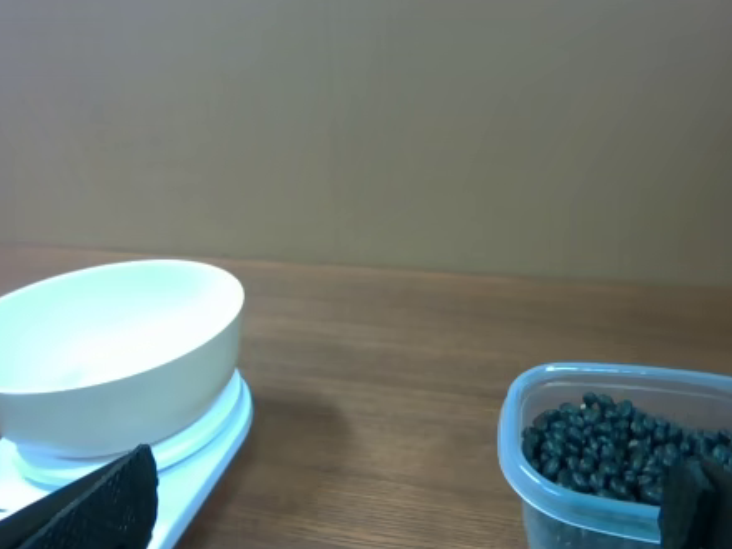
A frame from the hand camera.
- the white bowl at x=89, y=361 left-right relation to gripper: left
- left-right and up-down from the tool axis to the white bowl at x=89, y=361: 24.0 cm to the left / 14.0 cm down
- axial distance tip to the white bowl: 25.5 cm
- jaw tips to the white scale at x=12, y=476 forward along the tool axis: 16.7 cm
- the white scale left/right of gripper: left
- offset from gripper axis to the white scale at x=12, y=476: 24.2 cm to the left / 16.4 cm down
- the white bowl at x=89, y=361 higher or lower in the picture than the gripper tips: higher
